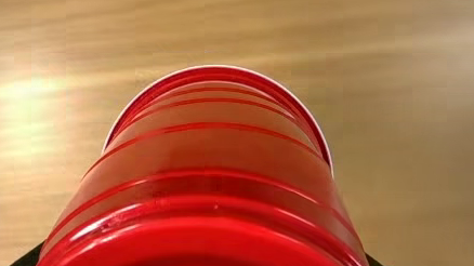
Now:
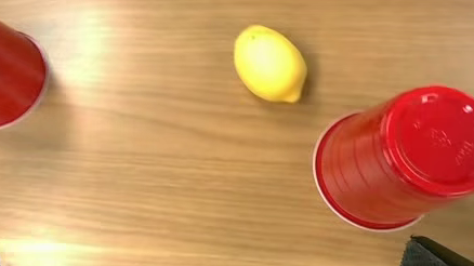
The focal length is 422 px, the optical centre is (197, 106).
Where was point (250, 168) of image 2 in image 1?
out of view
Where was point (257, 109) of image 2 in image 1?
hidden
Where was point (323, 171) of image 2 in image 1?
out of view
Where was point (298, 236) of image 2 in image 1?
out of view
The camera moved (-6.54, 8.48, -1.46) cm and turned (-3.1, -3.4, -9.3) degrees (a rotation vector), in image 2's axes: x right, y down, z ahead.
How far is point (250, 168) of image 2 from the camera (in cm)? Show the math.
Match in image 1: out of view, so can't triangulate
Depth by eye ≈ 34.2 cm
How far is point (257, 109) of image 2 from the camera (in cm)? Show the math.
Match in image 1: hidden, so can't triangulate
Depth by eye ≈ 35.6 cm
